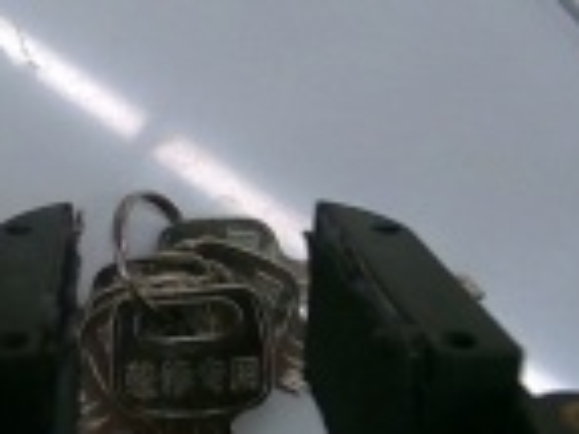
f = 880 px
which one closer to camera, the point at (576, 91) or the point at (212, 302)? the point at (212, 302)
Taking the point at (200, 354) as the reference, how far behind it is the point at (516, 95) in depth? roughly 3.6cm
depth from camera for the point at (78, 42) roughly 14.6cm
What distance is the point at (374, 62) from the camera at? roughly 15.3cm
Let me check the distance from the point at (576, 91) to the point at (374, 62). roughly 3.4cm
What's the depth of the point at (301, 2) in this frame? roughly 15.3cm
